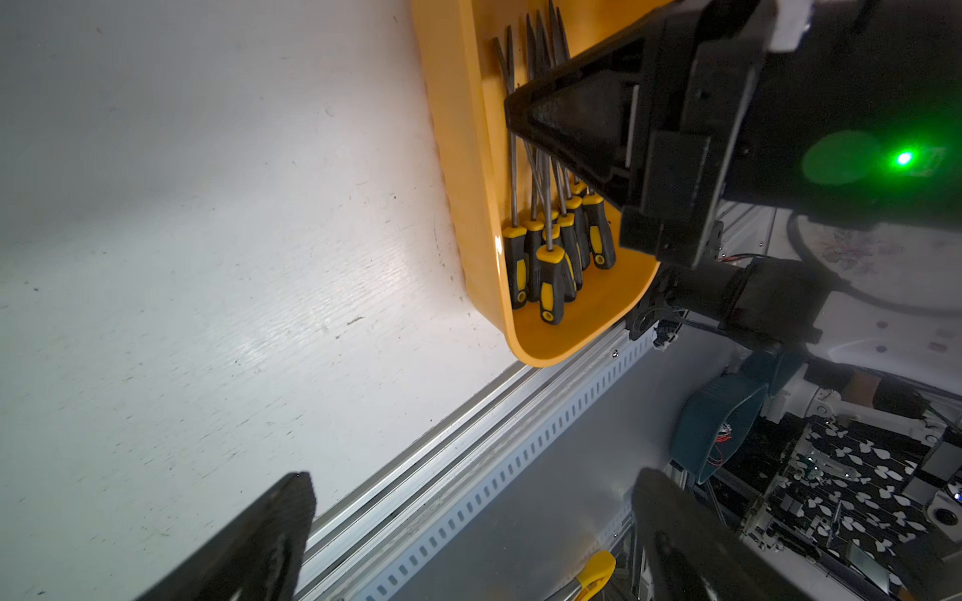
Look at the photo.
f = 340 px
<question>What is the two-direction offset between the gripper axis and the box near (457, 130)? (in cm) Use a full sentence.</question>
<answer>Aligning the claw with the box near (457, 130) in gripper coordinates takes 0.9 cm left and 8.1 cm up.</answer>
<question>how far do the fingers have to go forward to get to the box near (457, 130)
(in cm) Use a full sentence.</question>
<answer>The box near (457, 130) lies ahead of the gripper tips, along the gripper axis, by 11.9 cm.</answer>
